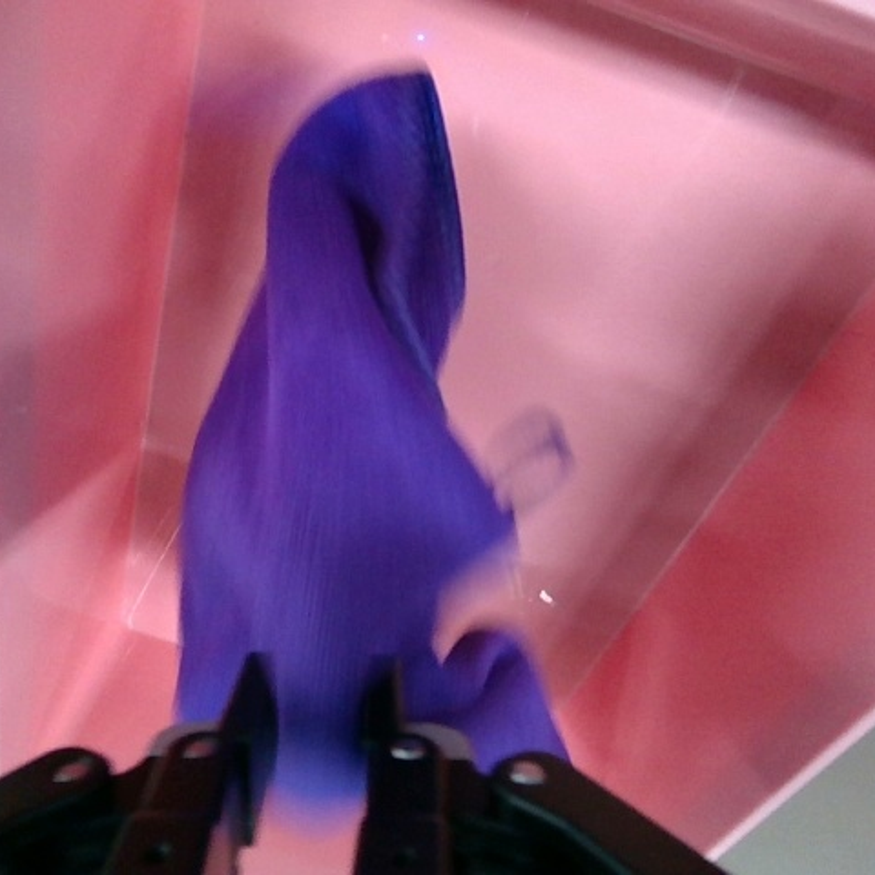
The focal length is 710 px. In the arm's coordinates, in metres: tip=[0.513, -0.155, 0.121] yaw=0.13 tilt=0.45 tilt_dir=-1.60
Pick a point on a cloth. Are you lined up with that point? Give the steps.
Cloth: pixel (338, 509)
Where the gripper would land: (326, 697)
Error right in the picture ≈ 0.003 m
Error up in the picture ≈ 0.048 m
Picture right, in the arm's axes = (cos(yaw), sin(yaw)) = (cos(0.13), sin(0.13)) = (0.992, 0.130)
Picture up, in the arm's axes = (-sin(yaw), cos(yaw)) = (-0.130, 0.992)
Move = error right × picture right + error up × picture up = 0.003 × (0.992, 0.130) + 0.048 × (-0.130, 0.992) = (-0.003, 0.048) m
Goal = tip + move = (0.513, -0.155) + (-0.003, 0.048) = (0.510, -0.107) m
Length of the move = √((-0.003)² + 0.048²) = 0.048 m
Lined up (within 0.02 m)? 0.048 ≥ 0.02, so no
